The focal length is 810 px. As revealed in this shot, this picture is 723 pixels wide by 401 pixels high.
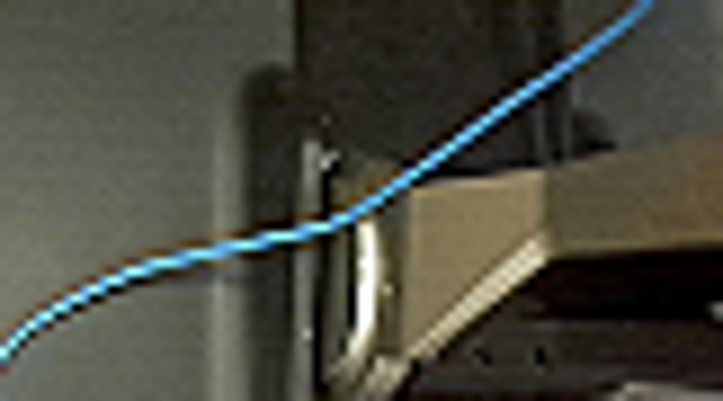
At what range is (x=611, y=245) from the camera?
25.2 cm

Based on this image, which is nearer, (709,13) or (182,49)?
(182,49)

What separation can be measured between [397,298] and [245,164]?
12.3cm

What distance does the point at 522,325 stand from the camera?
292 millimetres

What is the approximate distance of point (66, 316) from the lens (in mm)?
374

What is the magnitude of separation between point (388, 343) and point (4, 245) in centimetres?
18.4

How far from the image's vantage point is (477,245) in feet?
0.995

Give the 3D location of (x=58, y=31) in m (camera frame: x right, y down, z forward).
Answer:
(-0.149, -0.083, 0.408)

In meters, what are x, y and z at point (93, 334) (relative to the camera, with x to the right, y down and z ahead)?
(-0.125, 0.063, 0.376)

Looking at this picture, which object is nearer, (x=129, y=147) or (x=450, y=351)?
(x=450, y=351)

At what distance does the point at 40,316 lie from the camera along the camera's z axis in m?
0.366

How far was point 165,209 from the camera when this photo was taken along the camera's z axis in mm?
404

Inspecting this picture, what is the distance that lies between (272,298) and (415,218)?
0.098 metres

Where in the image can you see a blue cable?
[147,271]

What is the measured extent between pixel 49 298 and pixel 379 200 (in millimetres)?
163

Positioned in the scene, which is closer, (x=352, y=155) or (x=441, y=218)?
(x=441, y=218)

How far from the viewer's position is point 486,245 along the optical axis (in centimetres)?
30.0

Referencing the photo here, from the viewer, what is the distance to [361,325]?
0.348 metres
